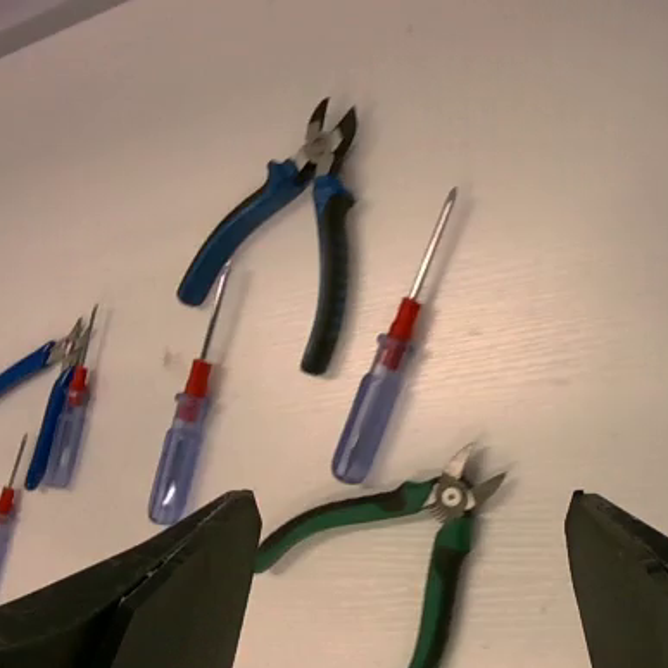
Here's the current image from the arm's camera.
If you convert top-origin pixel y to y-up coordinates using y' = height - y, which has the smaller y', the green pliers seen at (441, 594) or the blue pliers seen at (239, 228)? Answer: the green pliers
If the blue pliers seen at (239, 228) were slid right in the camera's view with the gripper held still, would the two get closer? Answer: yes
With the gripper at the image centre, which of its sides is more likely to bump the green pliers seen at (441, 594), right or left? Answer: right
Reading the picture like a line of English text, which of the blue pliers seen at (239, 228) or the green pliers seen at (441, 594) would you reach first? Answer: the blue pliers
